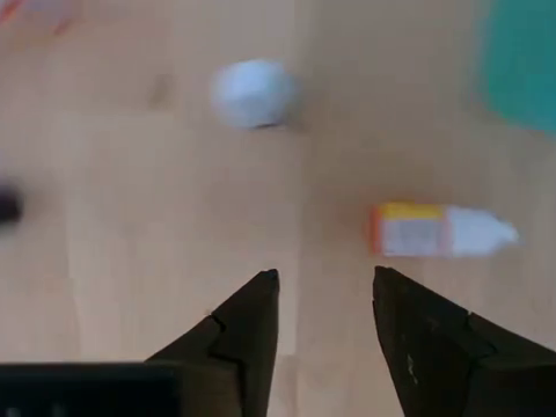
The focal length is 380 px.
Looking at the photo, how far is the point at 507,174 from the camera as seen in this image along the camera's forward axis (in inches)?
5.08

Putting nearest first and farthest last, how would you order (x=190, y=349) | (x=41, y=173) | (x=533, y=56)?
(x=190, y=349)
(x=533, y=56)
(x=41, y=173)

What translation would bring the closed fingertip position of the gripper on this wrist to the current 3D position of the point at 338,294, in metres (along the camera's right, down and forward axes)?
(0.010, 0.013, 0.034)

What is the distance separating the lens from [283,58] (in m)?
0.128

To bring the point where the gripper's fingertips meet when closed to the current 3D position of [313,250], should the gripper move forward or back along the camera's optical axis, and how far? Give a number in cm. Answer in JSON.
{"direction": "forward", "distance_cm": 3.1}

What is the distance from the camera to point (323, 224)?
5.43 inches

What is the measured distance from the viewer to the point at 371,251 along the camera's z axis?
139 mm

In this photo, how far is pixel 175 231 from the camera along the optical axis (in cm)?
14.3

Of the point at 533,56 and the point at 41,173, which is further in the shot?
the point at 41,173

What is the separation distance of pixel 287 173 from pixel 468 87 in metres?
0.068

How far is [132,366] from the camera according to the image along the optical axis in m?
0.036

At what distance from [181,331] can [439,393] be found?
0.359 feet

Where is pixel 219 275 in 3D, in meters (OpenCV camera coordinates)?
(-0.022, 0.026, 0.145)

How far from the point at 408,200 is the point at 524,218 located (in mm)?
42

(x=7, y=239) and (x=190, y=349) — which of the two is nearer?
(x=190, y=349)

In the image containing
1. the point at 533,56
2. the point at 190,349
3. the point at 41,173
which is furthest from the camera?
the point at 41,173

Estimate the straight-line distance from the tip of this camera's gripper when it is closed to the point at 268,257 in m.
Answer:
0.037

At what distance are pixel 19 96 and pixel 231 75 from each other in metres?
0.078

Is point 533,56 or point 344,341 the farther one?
point 344,341

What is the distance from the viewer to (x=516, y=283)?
136 mm

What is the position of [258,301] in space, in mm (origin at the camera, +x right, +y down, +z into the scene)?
(-4, 20, 82)

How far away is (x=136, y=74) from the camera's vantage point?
0.435 ft

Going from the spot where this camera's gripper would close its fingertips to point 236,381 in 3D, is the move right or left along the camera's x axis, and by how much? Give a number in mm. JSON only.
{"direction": "left", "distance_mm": 19}

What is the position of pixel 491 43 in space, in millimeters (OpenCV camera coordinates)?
(70, -54, 121)

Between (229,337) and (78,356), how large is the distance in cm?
12.5

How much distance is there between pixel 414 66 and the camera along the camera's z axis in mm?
125

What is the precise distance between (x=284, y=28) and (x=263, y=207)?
2.44 inches
